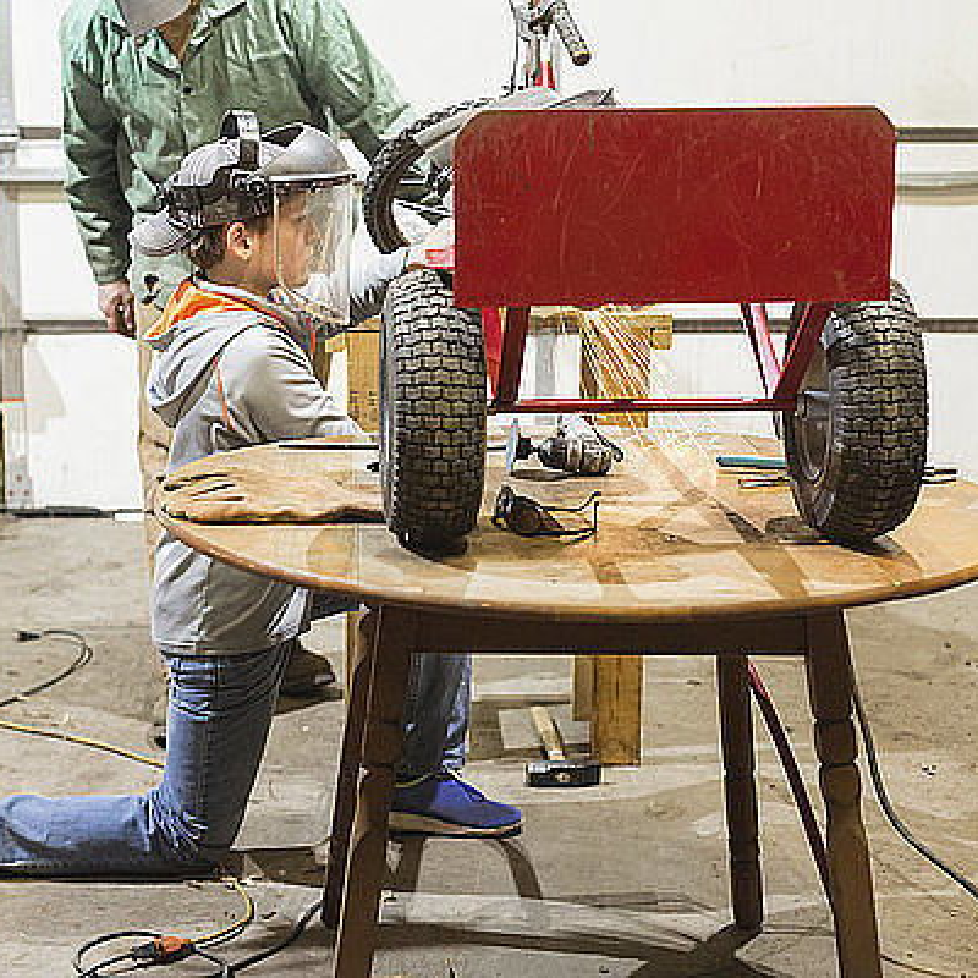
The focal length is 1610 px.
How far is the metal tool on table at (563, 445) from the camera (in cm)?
232.0
